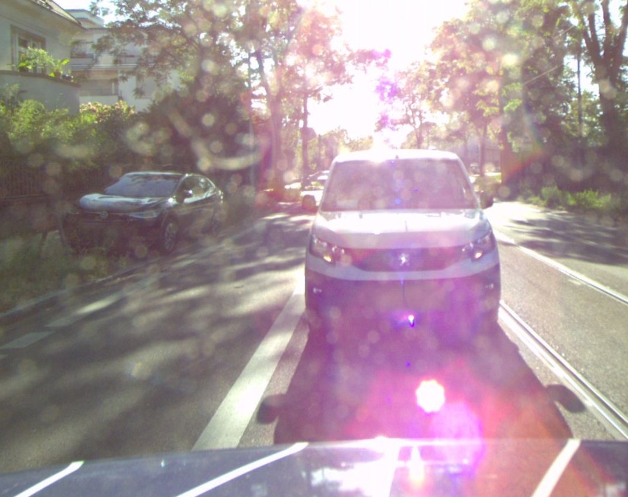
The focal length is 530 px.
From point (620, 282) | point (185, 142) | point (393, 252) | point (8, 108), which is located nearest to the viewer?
point (393, 252)

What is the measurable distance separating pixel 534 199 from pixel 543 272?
14.8m

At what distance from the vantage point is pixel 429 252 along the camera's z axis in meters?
4.38

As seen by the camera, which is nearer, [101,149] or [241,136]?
[101,149]

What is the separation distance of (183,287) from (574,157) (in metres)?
22.7

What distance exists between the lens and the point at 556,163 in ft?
91.5

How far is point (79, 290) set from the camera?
8.37 m

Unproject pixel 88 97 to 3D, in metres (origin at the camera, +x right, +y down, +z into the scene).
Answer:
(-15.54, -10.87, 39.38)

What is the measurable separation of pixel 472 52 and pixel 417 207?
81.5ft

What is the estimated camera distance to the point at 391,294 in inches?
165

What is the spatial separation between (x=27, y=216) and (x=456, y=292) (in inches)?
490

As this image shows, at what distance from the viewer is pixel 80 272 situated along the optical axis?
8652 millimetres

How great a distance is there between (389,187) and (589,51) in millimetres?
10530

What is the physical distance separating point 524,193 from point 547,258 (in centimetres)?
1540

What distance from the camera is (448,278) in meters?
4.20

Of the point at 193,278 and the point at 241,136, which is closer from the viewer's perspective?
the point at 193,278

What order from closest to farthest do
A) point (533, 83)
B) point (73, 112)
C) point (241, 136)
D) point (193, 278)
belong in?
point (193, 278)
point (73, 112)
point (241, 136)
point (533, 83)

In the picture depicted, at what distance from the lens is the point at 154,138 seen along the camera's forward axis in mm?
28315

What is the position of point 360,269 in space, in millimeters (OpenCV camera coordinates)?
(413, 160, 4346)

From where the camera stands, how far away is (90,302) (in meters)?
8.11

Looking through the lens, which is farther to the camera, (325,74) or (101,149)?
(325,74)

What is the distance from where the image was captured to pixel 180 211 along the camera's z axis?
451 inches

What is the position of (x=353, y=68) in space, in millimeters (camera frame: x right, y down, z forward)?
(2990, -13042, 37315)
